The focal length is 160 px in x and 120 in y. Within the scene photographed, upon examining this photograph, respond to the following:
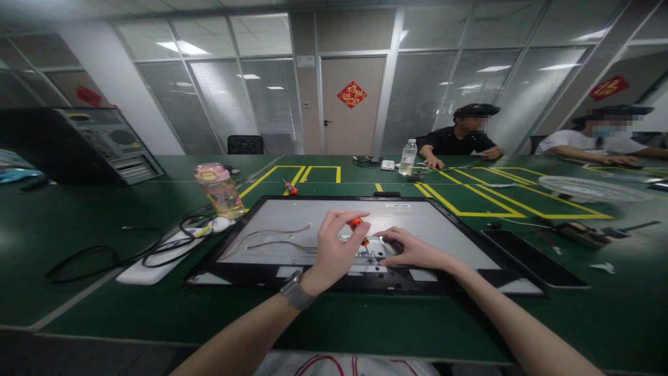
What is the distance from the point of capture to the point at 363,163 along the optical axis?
1031mm

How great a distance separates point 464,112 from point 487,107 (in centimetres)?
12.2

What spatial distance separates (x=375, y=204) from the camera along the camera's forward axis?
544 millimetres

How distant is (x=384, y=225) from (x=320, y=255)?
26.7 centimetres

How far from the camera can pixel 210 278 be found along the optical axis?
0.295 meters

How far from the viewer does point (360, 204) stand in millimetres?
547

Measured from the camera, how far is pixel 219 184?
18.65 inches

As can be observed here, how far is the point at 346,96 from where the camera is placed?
268.9cm

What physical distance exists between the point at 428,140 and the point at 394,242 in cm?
144.8

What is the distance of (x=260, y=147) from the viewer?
70.59 inches

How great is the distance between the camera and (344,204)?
552mm

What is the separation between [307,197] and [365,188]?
0.829 ft

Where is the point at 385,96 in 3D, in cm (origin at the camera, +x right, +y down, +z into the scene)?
(92.5, -187.1, 264.2)

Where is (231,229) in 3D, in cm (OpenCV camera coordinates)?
(-26.5, 17.3, 43.2)

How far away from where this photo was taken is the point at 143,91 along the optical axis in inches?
97.62

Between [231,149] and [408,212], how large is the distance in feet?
7.196

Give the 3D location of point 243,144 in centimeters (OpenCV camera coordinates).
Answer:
(-107.5, -61.2, 200.9)
